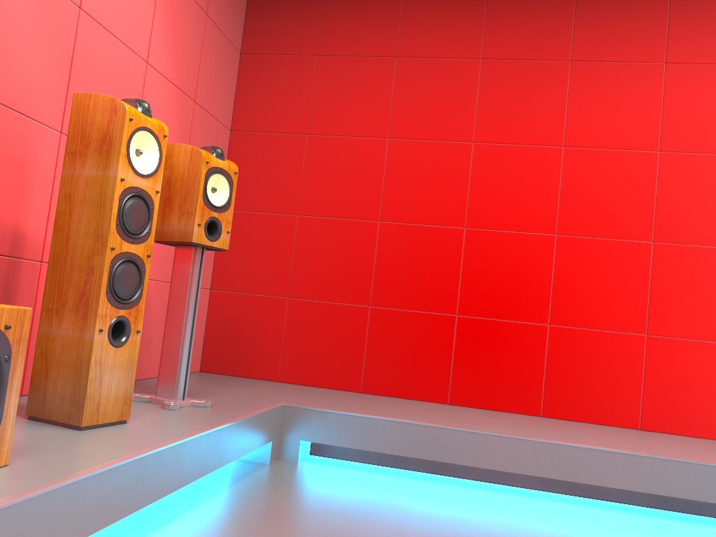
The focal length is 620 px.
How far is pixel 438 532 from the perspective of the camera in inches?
80.3

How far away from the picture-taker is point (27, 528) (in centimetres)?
123

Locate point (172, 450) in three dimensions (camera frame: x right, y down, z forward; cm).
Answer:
(-54, 53, 180)

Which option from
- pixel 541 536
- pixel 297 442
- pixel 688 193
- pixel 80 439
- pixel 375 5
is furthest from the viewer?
pixel 375 5

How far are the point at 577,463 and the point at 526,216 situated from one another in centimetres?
143

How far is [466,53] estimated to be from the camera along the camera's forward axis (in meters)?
3.64

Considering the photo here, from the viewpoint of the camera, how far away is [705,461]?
247cm

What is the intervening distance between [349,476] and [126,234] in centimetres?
139

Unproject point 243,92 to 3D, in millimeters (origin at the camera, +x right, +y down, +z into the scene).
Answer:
(-716, -1102, 3886)

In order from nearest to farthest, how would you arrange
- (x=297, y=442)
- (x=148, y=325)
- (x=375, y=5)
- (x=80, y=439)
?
(x=80, y=439)
(x=297, y=442)
(x=148, y=325)
(x=375, y=5)

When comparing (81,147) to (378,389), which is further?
(378,389)

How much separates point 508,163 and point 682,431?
169 cm

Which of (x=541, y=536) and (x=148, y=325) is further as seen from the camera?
(x=148, y=325)

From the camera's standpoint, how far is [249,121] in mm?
3859

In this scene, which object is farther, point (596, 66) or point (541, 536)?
point (596, 66)

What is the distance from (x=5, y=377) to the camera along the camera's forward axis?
1.36m

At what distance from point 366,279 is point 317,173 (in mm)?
708

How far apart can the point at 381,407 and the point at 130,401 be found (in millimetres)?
1372

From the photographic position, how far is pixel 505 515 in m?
2.31

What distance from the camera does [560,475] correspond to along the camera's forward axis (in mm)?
2560

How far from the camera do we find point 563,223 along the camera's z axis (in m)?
3.43

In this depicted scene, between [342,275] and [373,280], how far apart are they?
19cm

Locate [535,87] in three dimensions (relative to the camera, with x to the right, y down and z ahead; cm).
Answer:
(102, -104, 354)
